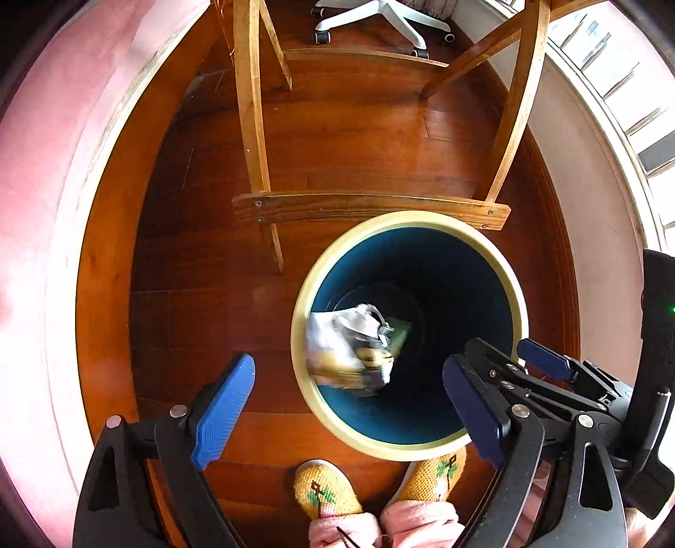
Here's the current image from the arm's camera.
### camera to the spot at 376,119 distance pls
Report lengths in m. Round it.
about 0.54m

### Report the depth difference of the spot at 352,484 with respect to the spot at 257,162. Report lengths in m. Round it.
about 0.14m

### Measure the straight-line distance from the spot at 257,162 to the spot at 457,221. Report lengths in m. Round it.
about 0.24m

### Along the camera's depth axis, how much farther is the spot at 144,416 than the spot at 510,283? Report lengths in m. Round it.
about 0.15m

### is the camera less than 0.23m away from the spot at 196,345
(Y/N)
N

### Now find how far the spot at 510,283 is from the spot at 144,416. Report lengths in m. Round it.
about 0.70m

### How far would I have to move to get from the spot at 376,119 to the spot at 196,345 in a straight line? Report lengths in m. Round it.
about 0.65m

### How far into the scene is the spot at 457,221, counting from the camera? Report lengths in m. Round it.
about 0.23m

